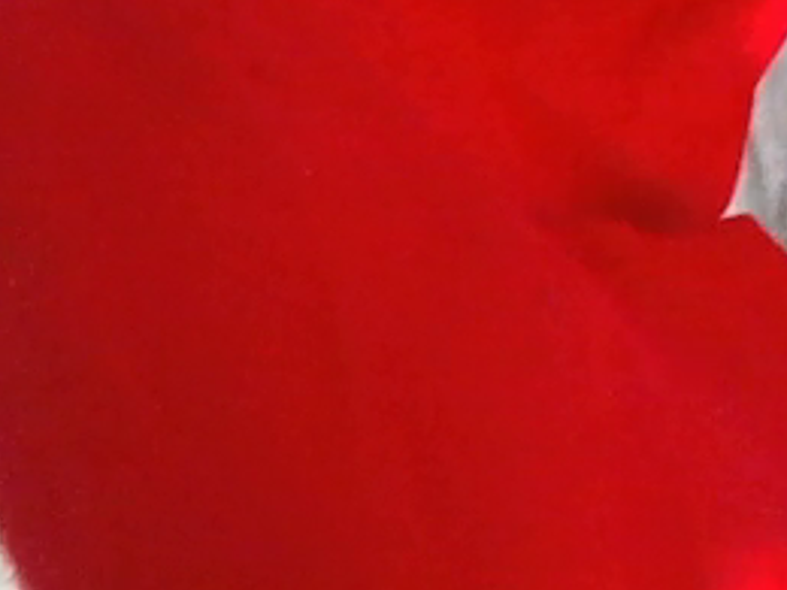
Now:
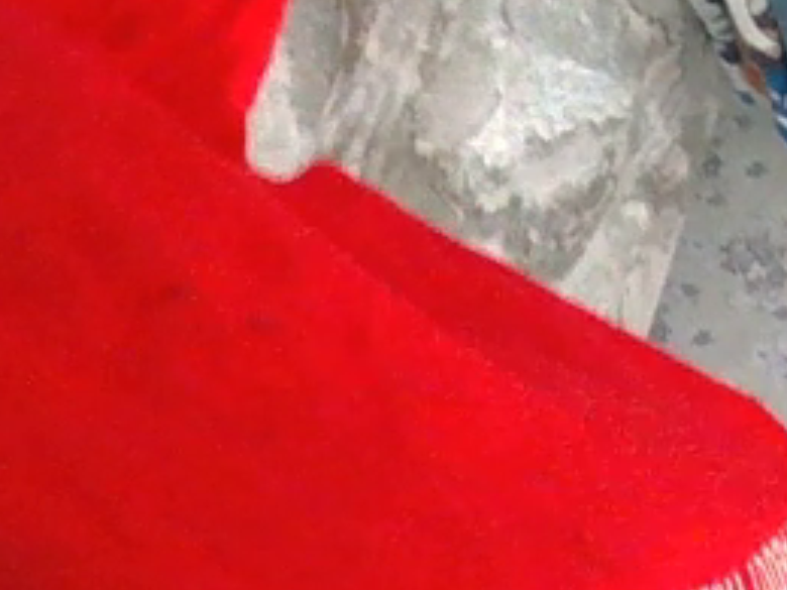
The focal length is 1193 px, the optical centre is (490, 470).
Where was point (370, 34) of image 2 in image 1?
out of view
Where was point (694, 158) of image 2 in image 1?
out of view
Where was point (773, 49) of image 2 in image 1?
out of view
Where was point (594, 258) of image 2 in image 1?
out of view
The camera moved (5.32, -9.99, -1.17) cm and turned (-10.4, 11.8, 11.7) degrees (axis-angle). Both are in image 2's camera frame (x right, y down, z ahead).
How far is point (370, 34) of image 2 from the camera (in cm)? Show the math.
In image 1: out of view, so can't triangulate
Estimated depth ≈ 38.0 cm
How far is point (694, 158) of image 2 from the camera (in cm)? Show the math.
In image 1: out of view, so can't triangulate
Estimated depth ≈ 69.9 cm
